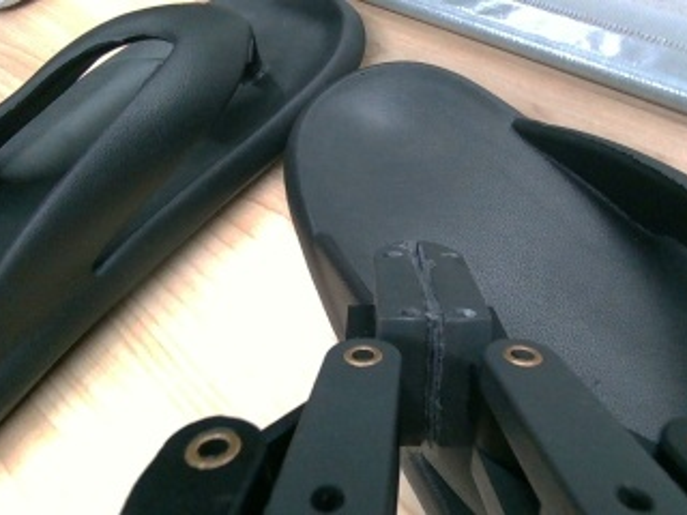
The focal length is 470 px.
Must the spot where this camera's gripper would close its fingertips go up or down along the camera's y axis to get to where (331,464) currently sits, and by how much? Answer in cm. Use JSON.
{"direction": "down", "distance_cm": 1.7}

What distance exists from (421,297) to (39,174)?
7.60 inches

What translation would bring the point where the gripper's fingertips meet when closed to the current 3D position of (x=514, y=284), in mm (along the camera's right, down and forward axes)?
(42, 3, 45)

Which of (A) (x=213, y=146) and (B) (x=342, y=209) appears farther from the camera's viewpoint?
(A) (x=213, y=146)

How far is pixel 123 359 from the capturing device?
0.19 m

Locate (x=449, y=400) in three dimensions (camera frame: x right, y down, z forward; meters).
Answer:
(0.019, 0.025, 0.081)

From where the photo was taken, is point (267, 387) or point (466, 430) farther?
point (267, 387)

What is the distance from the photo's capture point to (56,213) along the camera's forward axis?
0.15 m

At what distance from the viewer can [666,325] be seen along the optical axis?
0.13 metres

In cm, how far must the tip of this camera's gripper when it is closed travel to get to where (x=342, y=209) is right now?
6.7

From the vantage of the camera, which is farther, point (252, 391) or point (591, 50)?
point (591, 50)

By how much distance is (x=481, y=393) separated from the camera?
7.3 centimetres

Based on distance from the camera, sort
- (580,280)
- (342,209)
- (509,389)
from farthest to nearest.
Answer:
(342,209) > (580,280) > (509,389)

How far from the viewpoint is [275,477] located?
60 millimetres

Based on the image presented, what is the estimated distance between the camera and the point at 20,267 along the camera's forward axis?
0.518 feet

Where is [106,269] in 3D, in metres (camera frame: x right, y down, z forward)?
(-0.086, 0.004, 0.177)

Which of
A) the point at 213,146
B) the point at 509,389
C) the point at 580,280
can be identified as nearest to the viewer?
the point at 509,389

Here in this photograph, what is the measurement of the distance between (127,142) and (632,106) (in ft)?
0.62

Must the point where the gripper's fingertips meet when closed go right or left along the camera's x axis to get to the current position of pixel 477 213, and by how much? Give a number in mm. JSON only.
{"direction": "right", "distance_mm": 33}

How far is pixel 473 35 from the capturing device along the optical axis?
8.38 inches

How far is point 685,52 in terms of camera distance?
7.03 inches

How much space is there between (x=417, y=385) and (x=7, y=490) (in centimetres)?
17.5

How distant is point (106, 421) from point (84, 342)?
0.119 ft

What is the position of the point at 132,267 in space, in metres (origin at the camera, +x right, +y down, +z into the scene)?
(-0.080, 0.004, 0.183)

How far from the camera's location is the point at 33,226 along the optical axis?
0.15m

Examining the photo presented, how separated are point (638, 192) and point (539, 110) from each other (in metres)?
0.06

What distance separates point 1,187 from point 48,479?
12.1 cm
